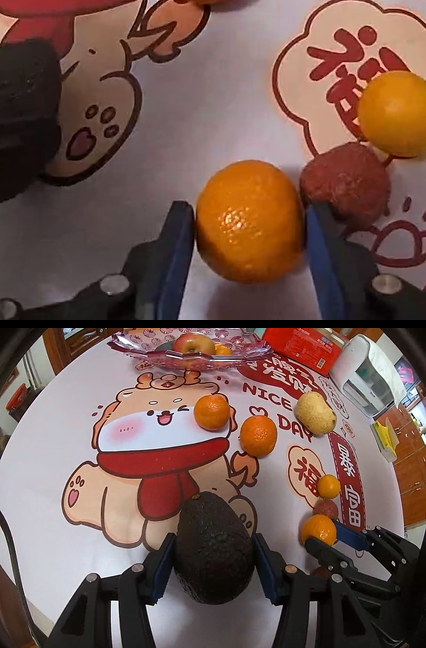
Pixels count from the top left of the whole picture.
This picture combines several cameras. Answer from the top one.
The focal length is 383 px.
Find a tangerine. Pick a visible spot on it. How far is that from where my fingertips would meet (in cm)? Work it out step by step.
Where the fingertips would meet: pixel (251, 218), depth ≈ 12.9 cm
Tangerine: pixel (249, 220), depth ≈ 10.8 cm
Ahead = object depth − fingertip depth = 10.8 − 12.9 = -2.1 cm
Right of the fingertips ≈ -0.1 cm
Down from the fingertips ≈ -0.5 cm
Total distance = √(ahead² + right² + down²) = √((-2.1)² + (-0.1)² + (-0.5)²) = 2.2 cm
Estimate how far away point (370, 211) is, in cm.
12.3
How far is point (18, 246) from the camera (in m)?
0.147
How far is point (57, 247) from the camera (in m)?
0.146
